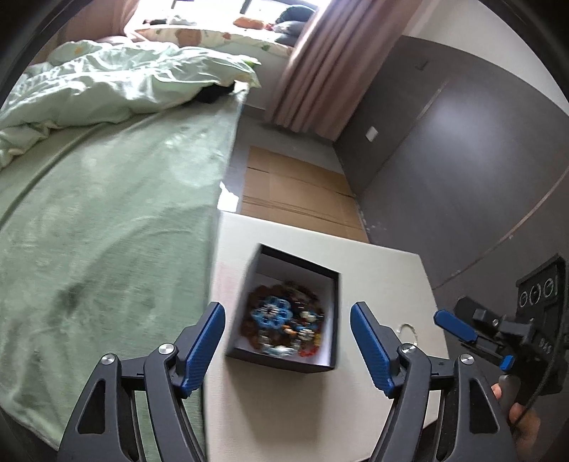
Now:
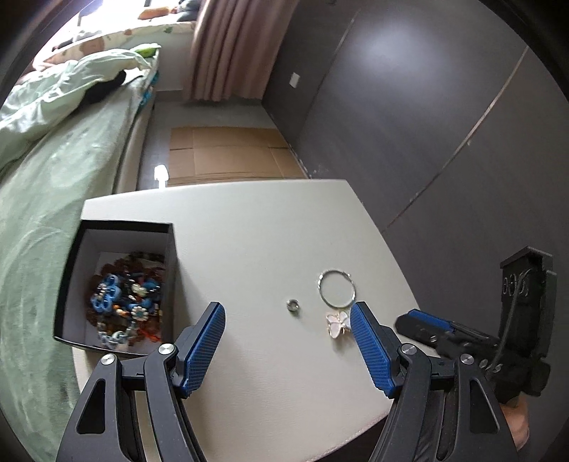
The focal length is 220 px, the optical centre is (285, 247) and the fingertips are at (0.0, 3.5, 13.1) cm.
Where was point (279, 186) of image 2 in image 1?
[370, 249]
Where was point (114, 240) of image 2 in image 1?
[278, 268]
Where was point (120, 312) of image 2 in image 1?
[288, 331]
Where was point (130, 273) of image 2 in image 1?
[295, 301]
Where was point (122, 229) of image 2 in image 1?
[290, 262]
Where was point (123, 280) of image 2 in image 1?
[293, 306]
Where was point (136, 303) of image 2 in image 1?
[304, 326]
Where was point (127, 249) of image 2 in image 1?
[282, 277]
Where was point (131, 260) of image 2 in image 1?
[291, 289]
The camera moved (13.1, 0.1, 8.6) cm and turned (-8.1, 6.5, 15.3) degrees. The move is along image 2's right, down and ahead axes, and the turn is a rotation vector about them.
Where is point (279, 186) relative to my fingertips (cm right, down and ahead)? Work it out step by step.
Match in image 1: (370, 249)
Lens distortion: too large to triangulate
Estimated depth ≈ 31.7 cm
Right of the camera ≈ -0.9 cm
Down from the camera ≈ -9.1 cm
Offset = (right, down, depth) - fingertips = (-0.9, -9.1, 31.7) - (0.0, 3.5, 13.1) = (-0.9, -12.6, 18.6) cm
Would the fingertips close on that exact spot? no
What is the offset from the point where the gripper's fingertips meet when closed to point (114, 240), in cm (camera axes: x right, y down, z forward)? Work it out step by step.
Match in image 1: (278, 268)
Lens distortion: too large to triangulate
Estimated depth ≈ 16.6 cm
Right of the camera ≈ -16.8 cm
Down from the camera ≈ -0.7 cm
Offset = (right, down, depth) - fingertips = (-16.8, -0.7, 16.6) - (0.0, 3.5, 13.1) = (-16.8, -4.2, 3.5) cm
Would the fingertips close on that exact spot? no
